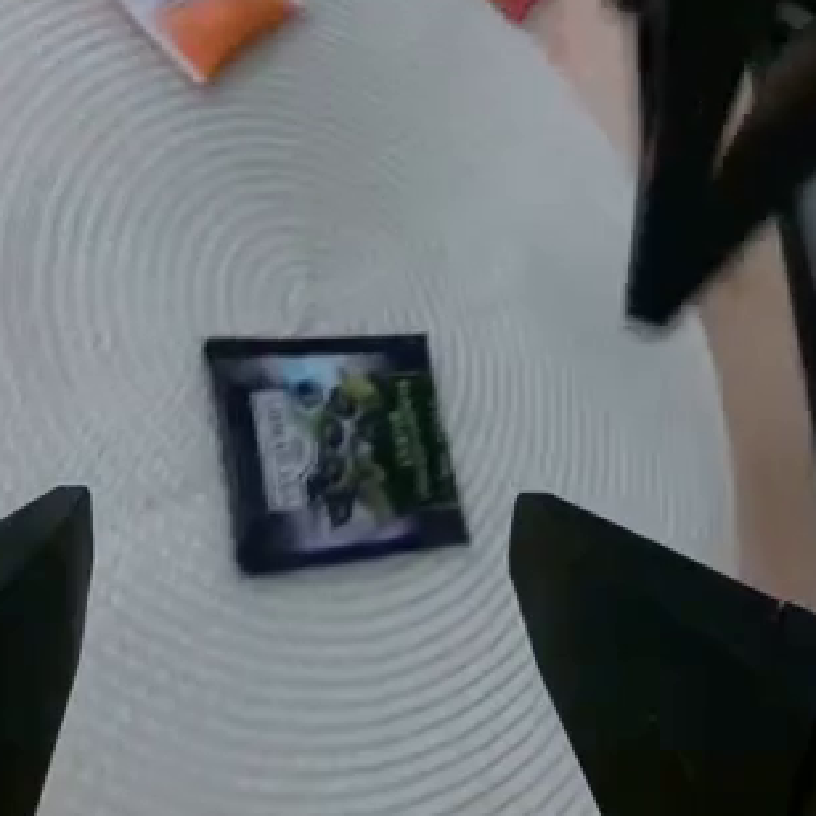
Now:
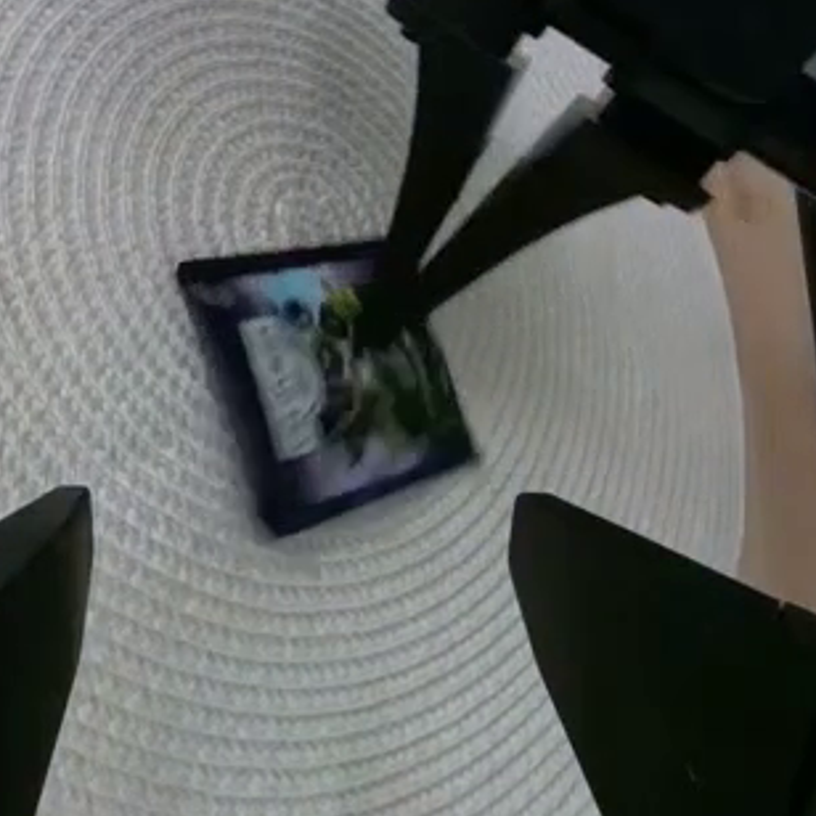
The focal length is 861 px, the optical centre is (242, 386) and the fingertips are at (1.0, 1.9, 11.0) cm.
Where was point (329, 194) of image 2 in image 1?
[337, 285]
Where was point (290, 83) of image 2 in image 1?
[304, 192]
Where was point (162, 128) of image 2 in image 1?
[193, 232]
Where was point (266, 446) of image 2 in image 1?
[258, 498]
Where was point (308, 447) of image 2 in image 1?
[295, 504]
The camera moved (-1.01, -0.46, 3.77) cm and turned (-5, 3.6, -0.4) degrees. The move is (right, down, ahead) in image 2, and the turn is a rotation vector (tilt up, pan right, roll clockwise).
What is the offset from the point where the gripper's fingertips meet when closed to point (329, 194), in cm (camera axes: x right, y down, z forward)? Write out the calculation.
In image 1: (337, 285)
Lens distortion: small
Without the rotation = (337, 285) rotated by (5, -3.6, 0.4) degrees = (284, 209)
Shift in x = 284 - 329 = -45 px
Pixels from centre = 284 - 242 = 42 px
Depth = (focal length × move right - pixels from centre × move ahead) / shift = (861 × (-1.01) - 42 × 3.77) / (-45) = (-869.61 - 158.34) / (-45) = -1027.95 / (-45) = 22.8 cm
Right of the camera = (x - centre x) × depth / focal length = (329 - 242) × 22.8 / 861 = 2.3 cm
Down from the camera = (y - centre y) × depth / focal length = (194 - 386) × 22.8 / 861 = -5.1 cm
Offset = (right, down, depth) - fingertips = (2.3, -5.1, 22.8) - (1.0, 1.9, 11.0) = (1.3, -7.0, 11.8) cm
Would closing now pinch that exact spot? no
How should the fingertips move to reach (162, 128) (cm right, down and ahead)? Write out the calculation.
In image 1: (193, 232)
Lens distortion: small
Without the rotation = (193, 232) rotated by (5, -3.6, 0.4) degrees = (138, 151)
Shift in x = 138 - 162 = -24 px
Pixels from centre = 138 - 242 = -104 px
Depth = (focal length × move right - pixels from centre × move ahead) / shift = (861 × (-1.01) - (-104) × 3.77) / (-24) = (-869.61 - (-392.08)) / (-24) = -477.53 / (-24) = 19.9 cm
Right of the camera = (x - centre x) × depth / focal length = (162 - 242) × 19.9 / 861 = -1.8 cm
Down from the camera = (y - centre y) × depth / focal length = (128 - 386) × 19.9 / 861 = -6.0 cm
Offset = (right, down, depth) - fingertips = (-1.8, -6.0, 19.9) - (1.0, 1.9, 11.0) = (-2.8, -7.9, 8.9) cm
Would closing now pinch that exact spot? no
